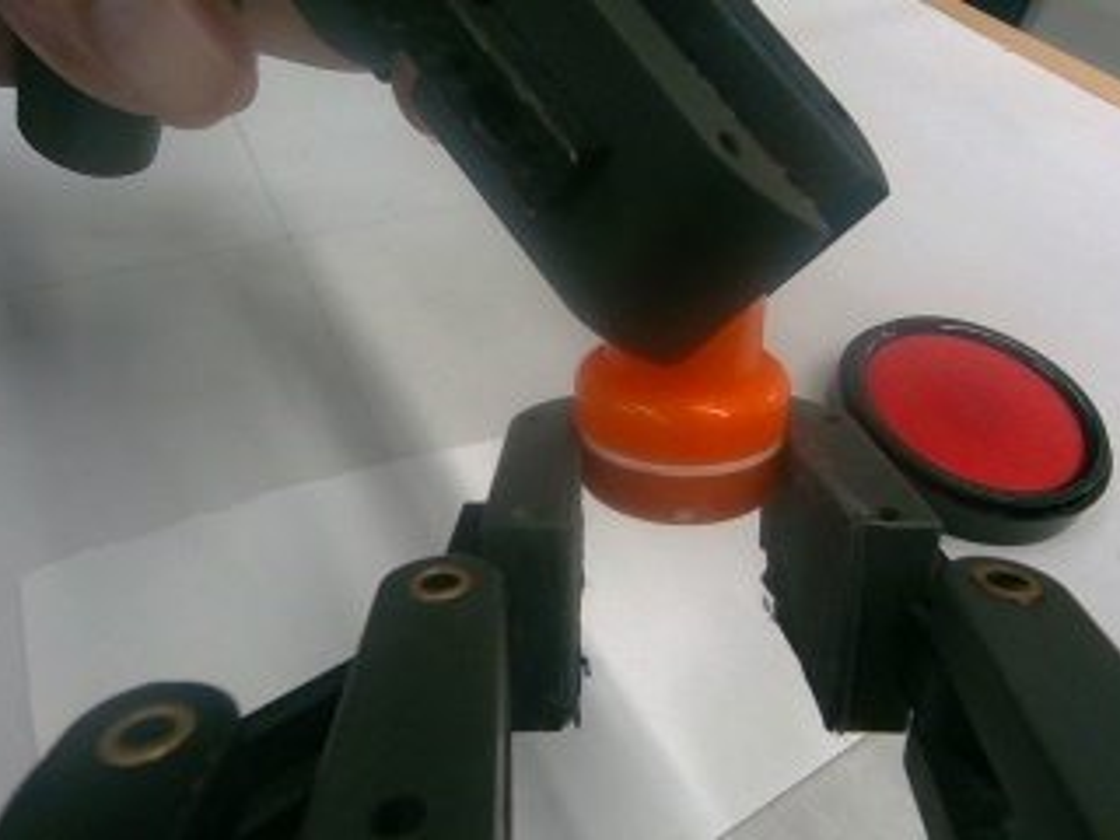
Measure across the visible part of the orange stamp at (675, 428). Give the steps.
Physical size ≈ 2.2 cm
Edges: (582, 453), (789, 398)
Size in the image = √((789 − 582)² + (453 − 398)²) = 214 px
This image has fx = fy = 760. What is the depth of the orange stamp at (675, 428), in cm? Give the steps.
Distance = focal length × physical size ÷ size in the image = 760 × 2.2 ÷ 214 = 7.8 cm
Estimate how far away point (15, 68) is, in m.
0.137
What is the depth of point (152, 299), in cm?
20.1
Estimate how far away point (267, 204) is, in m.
0.234
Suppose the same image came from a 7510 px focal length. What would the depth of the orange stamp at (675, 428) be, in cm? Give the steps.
Distance = focal length × physical size ÷ size in the image = 7510 × 2.2 ÷ 214 = 77.2 cm
